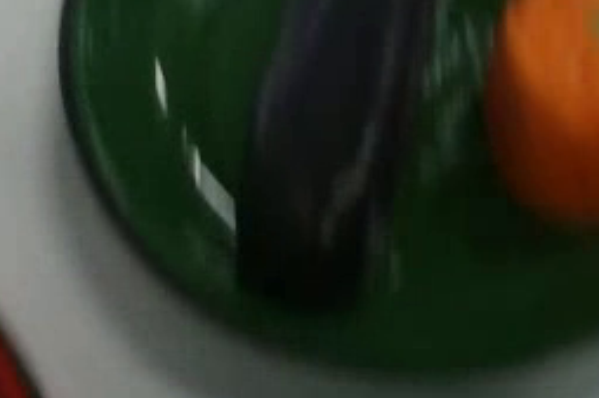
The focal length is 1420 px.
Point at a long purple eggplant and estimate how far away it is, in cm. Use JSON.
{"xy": [350, 55], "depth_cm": 38.1}
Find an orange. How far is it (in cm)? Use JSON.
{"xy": [590, 100], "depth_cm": 36.6}
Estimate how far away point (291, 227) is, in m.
0.365
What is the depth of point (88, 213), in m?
0.422
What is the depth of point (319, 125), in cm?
37.3
